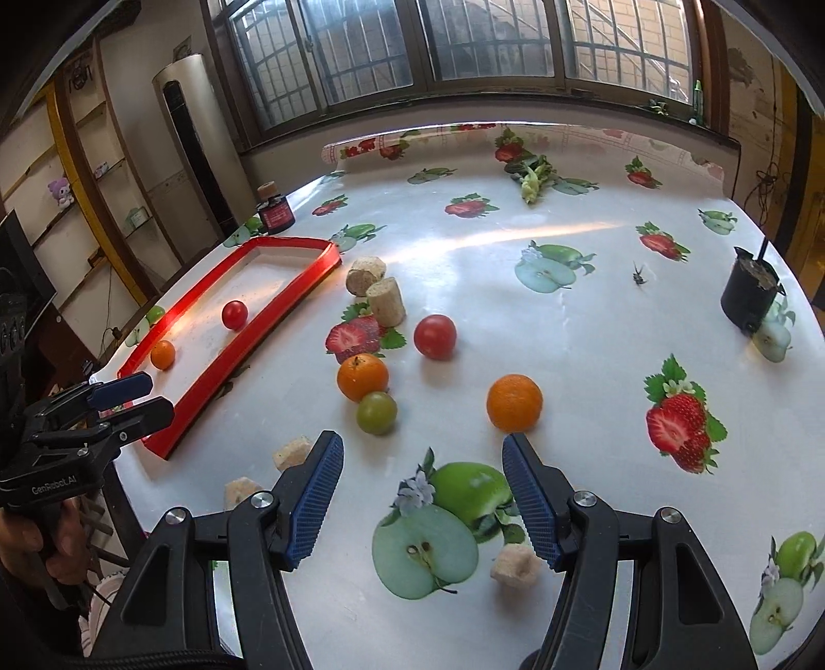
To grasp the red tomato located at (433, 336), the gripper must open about 0.031 meters.
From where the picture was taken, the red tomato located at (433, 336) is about 0.224 meters away.
